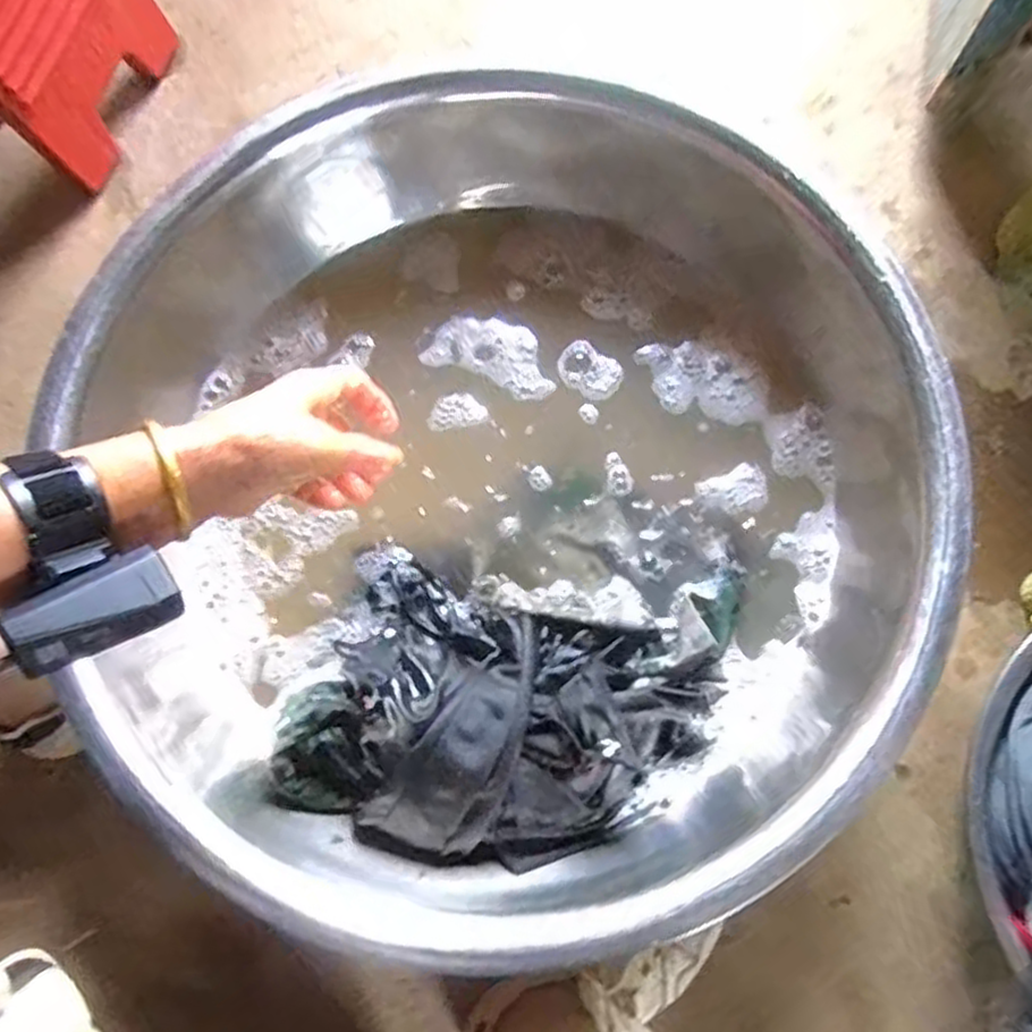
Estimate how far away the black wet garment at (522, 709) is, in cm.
59.9
